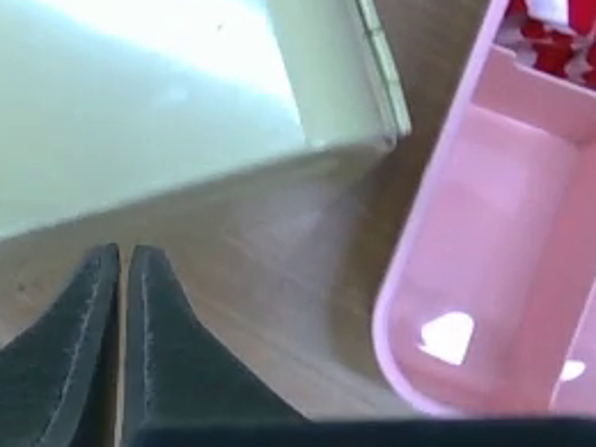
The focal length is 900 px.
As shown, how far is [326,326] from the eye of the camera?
369 mm

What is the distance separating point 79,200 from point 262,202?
0.193 m

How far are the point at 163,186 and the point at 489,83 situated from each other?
19.4 centimetres

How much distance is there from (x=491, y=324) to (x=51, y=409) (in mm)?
304

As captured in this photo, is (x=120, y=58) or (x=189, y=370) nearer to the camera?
(x=189, y=370)

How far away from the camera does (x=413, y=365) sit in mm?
362

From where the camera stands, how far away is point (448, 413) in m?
0.287

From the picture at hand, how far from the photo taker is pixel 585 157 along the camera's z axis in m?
0.363

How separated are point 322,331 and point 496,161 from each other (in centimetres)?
9.7

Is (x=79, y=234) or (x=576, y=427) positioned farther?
(x=79, y=234)

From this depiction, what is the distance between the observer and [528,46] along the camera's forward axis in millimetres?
353

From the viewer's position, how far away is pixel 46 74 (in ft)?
0.580

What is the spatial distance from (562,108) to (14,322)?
227 millimetres

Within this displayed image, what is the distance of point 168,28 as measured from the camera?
6.90 inches

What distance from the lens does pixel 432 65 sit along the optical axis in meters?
0.377

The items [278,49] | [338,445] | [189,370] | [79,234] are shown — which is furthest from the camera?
[79,234]

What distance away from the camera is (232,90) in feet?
0.571

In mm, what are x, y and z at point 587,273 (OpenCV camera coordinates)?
(94, 16, 316)

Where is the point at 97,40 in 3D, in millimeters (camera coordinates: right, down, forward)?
(-40, -37, 176)

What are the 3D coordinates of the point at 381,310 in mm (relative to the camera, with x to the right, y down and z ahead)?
(25, 26, 286)

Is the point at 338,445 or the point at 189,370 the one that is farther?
the point at 189,370

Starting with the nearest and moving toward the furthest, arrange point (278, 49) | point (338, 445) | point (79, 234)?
point (338, 445) → point (278, 49) → point (79, 234)
